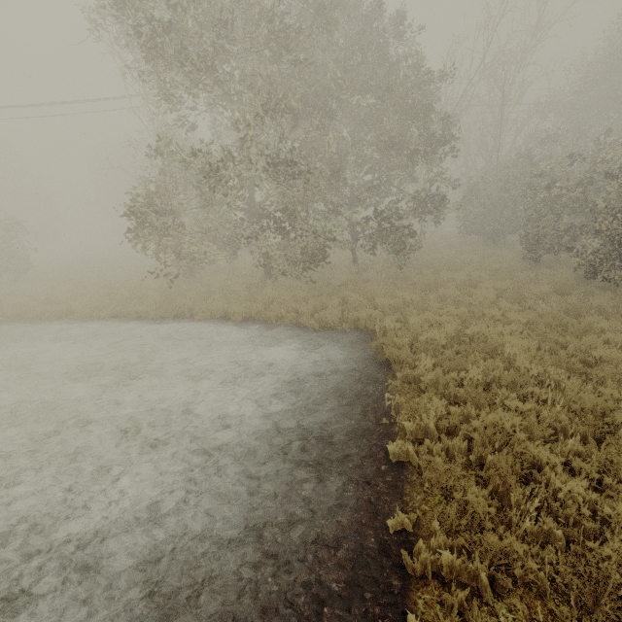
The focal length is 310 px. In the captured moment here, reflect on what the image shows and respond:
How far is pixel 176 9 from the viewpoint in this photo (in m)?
8.16

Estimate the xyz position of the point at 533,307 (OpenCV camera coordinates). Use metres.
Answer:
(7.29, -0.11, 10.20)

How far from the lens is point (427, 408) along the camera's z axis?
5.55m

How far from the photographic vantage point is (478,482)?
14.5 feet

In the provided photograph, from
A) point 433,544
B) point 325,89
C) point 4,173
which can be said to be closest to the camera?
point 433,544

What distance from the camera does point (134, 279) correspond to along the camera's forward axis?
63.3 feet

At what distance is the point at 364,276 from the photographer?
50.6ft

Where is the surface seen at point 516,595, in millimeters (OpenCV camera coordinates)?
(2074, 2869, 3139)

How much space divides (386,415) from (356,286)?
9381mm

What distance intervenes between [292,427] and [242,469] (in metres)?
1.22

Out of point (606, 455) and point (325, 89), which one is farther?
point (325, 89)

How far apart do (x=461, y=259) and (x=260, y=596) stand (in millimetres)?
18662

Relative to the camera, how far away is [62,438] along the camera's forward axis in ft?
20.9

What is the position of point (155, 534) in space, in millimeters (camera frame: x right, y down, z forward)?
(-2074, 2984, 4160)

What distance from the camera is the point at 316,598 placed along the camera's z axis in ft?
10.7

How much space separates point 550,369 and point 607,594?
4.43 m

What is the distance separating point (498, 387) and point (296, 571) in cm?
494

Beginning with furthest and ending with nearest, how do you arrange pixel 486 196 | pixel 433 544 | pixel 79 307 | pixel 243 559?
pixel 486 196 → pixel 79 307 → pixel 243 559 → pixel 433 544

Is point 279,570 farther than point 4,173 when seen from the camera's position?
No

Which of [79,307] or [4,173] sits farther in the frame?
[4,173]

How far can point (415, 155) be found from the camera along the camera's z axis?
1390cm

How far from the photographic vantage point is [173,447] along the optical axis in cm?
575
